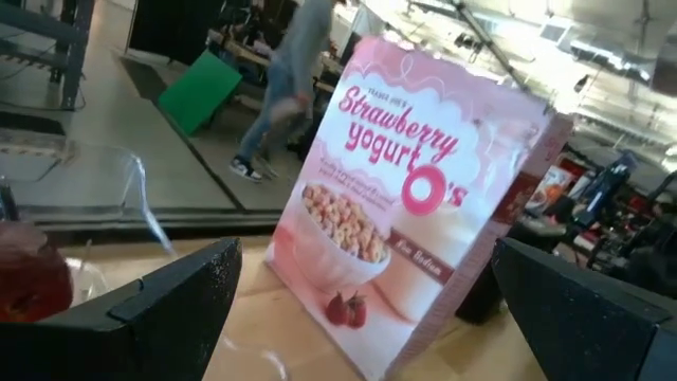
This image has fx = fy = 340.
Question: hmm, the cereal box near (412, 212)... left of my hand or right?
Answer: Looks like right.

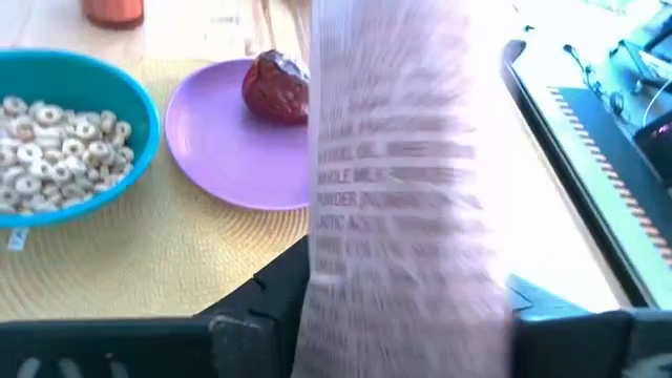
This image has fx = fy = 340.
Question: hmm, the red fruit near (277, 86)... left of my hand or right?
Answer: Looks like left.

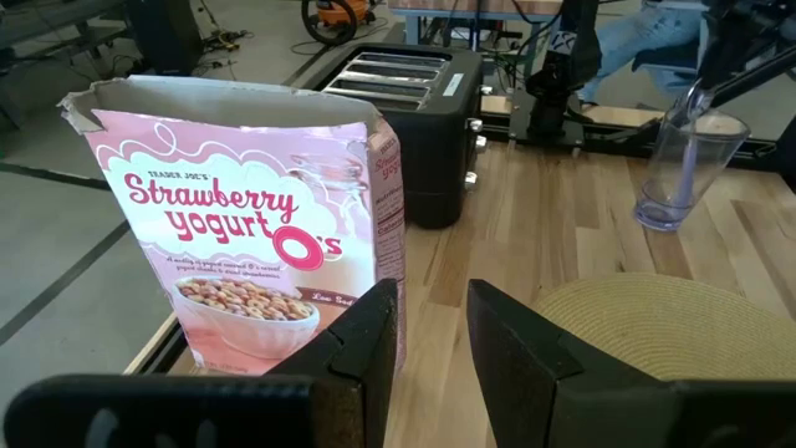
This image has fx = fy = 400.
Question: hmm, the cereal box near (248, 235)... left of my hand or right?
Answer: Looks like left.

